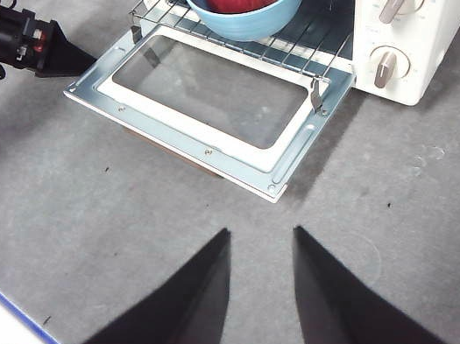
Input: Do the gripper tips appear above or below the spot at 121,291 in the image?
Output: The gripper tips appear above the spot at 121,291 in the image.
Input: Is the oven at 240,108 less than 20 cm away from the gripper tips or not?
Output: No
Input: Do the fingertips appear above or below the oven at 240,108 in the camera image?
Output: In the camera image, the fingertips are below the oven at 240,108.
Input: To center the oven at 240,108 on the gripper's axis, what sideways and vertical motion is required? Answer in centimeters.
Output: The sideways and vertical offset from the gripper's axis to the oven at 240,108 is 2.3 cm to the left and 5.4 cm down.
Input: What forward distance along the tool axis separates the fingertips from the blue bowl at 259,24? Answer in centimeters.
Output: About 27.2 cm along the axis.
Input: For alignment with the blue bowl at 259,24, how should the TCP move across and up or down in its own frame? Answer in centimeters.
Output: Shift 0.1 cm to the left and 4.5 cm up.
